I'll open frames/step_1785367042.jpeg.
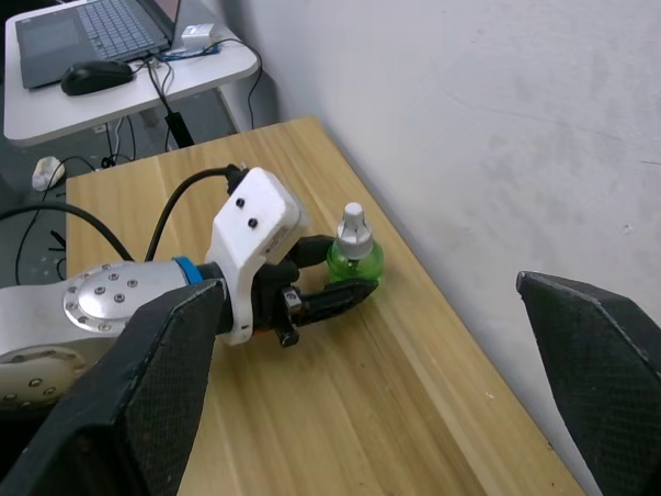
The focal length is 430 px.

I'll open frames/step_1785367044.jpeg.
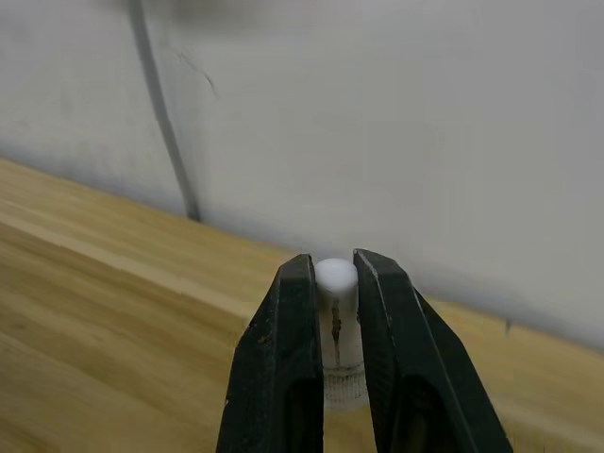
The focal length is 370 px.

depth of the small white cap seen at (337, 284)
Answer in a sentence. That's 3.6 in.
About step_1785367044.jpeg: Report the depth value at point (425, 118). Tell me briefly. 6.3 in, roughly.
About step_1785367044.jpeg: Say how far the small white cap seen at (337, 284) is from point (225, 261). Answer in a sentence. My estimate is 5.4 in.
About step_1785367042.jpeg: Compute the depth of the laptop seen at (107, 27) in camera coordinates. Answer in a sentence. The camera is 34.5 in from the laptop seen at (107, 27).
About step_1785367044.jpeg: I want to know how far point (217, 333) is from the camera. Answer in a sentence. I'd estimate 7.2 in.
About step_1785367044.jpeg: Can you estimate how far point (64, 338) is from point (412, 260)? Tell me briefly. approx 7.3 in
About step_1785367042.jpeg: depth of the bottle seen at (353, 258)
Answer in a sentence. It's roughly 12.4 in from the lens.
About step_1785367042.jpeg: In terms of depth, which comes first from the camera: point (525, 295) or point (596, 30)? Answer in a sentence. The closer one is point (525, 295).
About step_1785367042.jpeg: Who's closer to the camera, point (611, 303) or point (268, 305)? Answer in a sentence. It looks like point (611, 303) is nearer.
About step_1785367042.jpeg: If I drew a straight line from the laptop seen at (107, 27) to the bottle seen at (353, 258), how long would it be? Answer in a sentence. I'd say 34.2 in.
